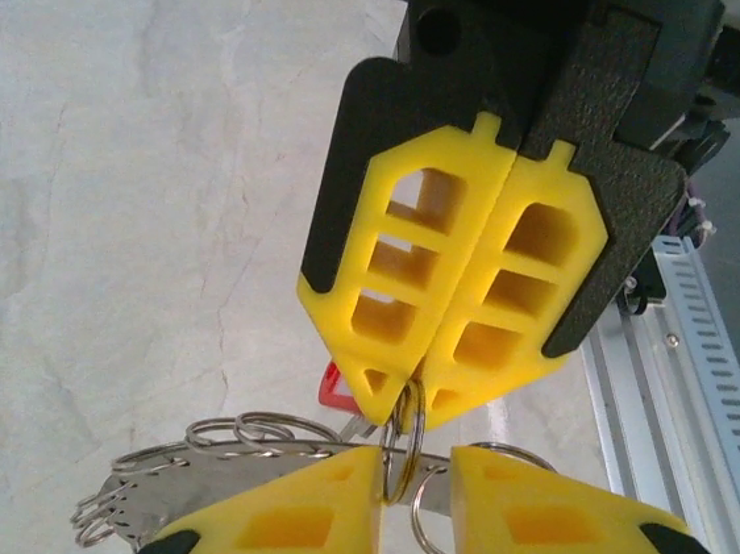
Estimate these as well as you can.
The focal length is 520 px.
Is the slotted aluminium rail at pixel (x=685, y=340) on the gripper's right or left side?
right
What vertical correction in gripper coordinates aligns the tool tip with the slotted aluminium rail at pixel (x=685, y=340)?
down 14.3 cm
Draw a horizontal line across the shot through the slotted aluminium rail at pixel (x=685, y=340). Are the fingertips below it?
yes
